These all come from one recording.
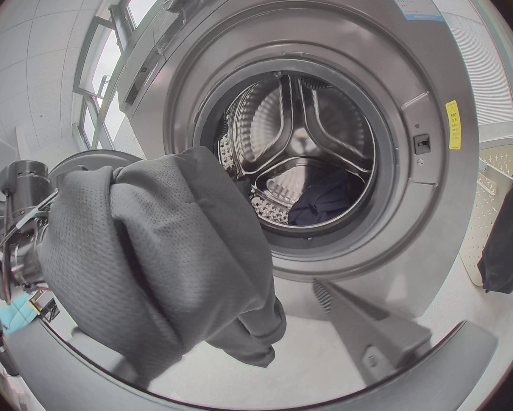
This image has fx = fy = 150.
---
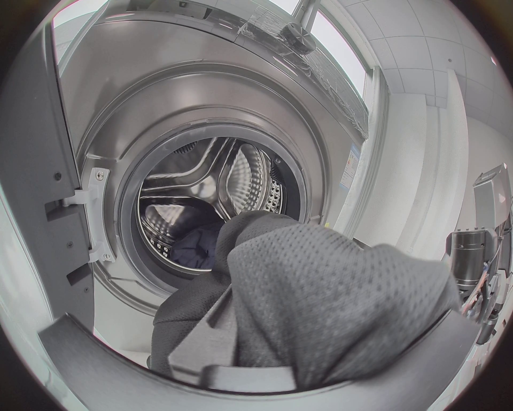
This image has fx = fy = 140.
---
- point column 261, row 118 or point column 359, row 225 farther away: Point column 359, row 225.
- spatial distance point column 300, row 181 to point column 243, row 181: 31 cm.
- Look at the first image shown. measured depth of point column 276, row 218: 53 cm.
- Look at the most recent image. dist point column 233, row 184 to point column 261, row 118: 34 cm.
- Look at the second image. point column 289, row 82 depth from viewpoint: 15 cm.
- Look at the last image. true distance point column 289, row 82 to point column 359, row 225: 246 cm.
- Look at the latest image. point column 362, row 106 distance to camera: 25 cm.
